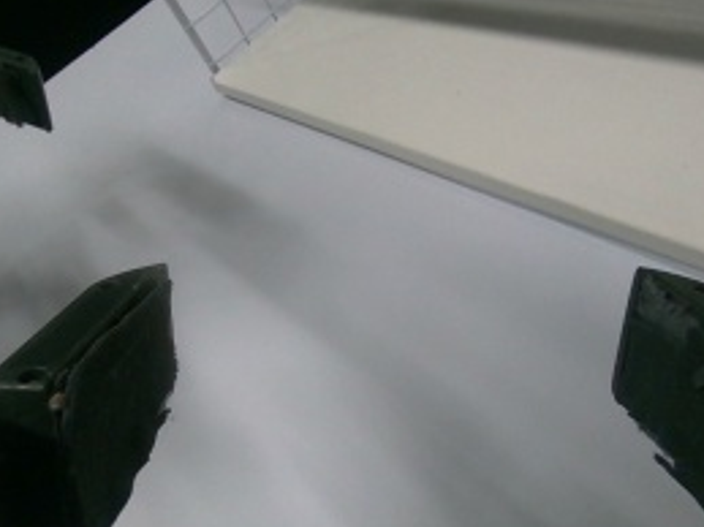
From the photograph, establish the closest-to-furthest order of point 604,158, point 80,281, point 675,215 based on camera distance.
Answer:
point 675,215 < point 604,158 < point 80,281

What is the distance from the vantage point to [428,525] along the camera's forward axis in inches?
6.48

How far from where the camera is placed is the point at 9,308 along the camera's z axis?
30.8 cm

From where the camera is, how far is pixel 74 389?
0.06 metres

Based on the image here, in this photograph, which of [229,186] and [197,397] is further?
[229,186]

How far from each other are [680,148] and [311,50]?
206mm

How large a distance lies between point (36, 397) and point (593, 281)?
17.4 centimetres

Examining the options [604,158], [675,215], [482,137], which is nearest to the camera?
[675,215]

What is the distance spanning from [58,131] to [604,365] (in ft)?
1.32

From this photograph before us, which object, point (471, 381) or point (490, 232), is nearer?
point (471, 381)

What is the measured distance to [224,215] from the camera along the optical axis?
28.9 cm

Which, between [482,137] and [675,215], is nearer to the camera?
[675,215]

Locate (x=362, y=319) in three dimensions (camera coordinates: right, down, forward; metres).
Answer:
(0.004, 0.021, 0.219)

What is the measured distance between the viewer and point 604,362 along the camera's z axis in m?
0.18

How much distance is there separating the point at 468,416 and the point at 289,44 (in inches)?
9.91

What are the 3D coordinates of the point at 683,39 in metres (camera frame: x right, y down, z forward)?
(0.126, -0.085, 0.228)

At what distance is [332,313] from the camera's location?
22.5 centimetres

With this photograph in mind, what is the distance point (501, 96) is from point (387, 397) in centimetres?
13.5

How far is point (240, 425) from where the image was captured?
20.9 cm

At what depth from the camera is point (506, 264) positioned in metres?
0.21

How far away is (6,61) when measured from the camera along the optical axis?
18.8 cm

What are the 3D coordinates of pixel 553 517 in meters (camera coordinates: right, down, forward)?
(0.053, 0.067, 0.155)

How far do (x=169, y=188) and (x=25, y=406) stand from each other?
0.28 m
